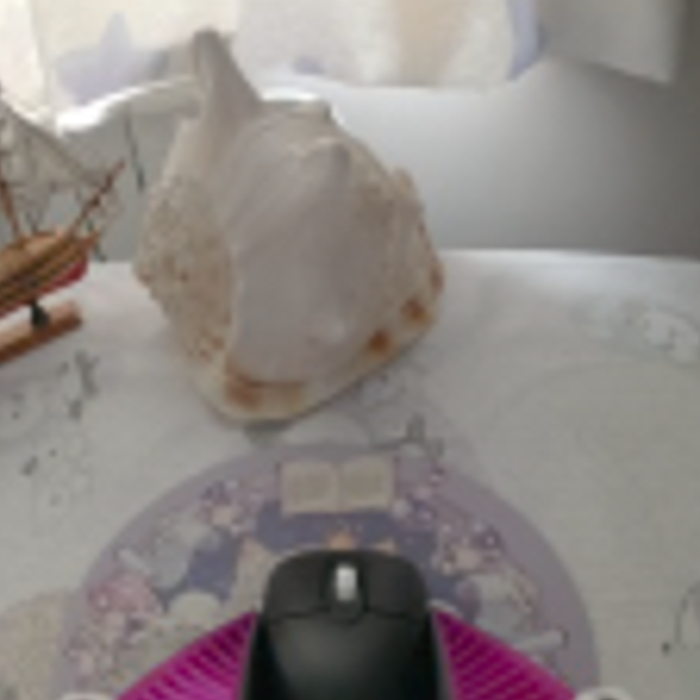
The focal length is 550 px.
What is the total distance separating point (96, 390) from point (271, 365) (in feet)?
0.411

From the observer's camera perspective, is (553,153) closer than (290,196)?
No

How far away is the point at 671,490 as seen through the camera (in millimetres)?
238

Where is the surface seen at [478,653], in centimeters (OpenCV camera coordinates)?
(3.3, 7.5, 11.9)

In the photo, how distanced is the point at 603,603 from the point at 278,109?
288 millimetres

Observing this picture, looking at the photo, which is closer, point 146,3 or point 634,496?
point 634,496

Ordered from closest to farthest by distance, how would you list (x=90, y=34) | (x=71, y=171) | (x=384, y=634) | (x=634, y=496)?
(x=384, y=634) < (x=634, y=496) < (x=71, y=171) < (x=90, y=34)

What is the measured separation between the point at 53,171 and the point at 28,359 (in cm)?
13.5

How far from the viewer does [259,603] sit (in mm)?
205

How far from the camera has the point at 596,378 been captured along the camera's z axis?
304mm

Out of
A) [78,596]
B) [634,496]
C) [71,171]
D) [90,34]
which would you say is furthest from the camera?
[90,34]

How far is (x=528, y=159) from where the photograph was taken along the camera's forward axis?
580mm

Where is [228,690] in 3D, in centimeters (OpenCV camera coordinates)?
(-2.7, 7.3, 10.1)

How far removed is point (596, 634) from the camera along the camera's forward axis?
7.33 inches

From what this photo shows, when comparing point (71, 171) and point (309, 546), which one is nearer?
point (309, 546)

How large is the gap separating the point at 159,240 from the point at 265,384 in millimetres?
103

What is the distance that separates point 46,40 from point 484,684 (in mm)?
633

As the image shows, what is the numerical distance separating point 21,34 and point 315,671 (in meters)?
0.678

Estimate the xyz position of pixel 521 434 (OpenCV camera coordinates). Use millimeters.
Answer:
(90, 43, 275)

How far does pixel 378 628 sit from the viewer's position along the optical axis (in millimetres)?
126

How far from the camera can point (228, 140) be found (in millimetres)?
264

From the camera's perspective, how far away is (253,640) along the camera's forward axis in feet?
0.412

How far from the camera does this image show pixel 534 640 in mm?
186
